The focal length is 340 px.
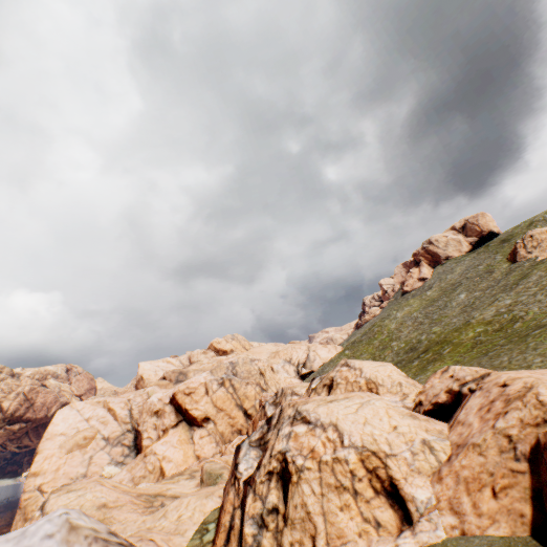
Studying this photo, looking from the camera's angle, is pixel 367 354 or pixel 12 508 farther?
pixel 12 508

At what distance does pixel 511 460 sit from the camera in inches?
425

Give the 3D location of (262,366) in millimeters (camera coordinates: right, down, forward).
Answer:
(-2360, 20661, 74730)

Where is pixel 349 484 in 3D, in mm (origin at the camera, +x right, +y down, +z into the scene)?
(3137, 8701, 13909)

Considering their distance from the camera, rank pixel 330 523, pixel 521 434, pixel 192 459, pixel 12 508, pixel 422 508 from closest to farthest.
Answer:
pixel 521 434
pixel 422 508
pixel 330 523
pixel 192 459
pixel 12 508

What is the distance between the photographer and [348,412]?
667 inches

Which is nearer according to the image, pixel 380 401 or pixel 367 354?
pixel 380 401

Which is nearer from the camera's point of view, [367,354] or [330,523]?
[330,523]

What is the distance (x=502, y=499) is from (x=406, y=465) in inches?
152

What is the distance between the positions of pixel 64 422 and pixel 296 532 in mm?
71615

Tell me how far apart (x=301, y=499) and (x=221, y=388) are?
55.3 metres

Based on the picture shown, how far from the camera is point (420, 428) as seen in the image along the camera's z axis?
15466 mm

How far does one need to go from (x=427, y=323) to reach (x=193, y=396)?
50703mm

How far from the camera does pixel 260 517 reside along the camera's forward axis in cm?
1555

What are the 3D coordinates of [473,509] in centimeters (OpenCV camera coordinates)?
(647, 766, 1089)

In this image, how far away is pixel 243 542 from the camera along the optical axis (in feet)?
50.1

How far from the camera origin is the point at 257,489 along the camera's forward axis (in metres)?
16.4

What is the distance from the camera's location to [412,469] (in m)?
13.5

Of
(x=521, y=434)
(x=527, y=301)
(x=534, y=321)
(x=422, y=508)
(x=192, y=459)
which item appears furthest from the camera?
(x=192, y=459)

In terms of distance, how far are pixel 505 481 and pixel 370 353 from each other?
6480cm

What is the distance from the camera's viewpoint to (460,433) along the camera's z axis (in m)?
14.1

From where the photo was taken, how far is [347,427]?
51.8ft

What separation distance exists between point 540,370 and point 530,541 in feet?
35.9
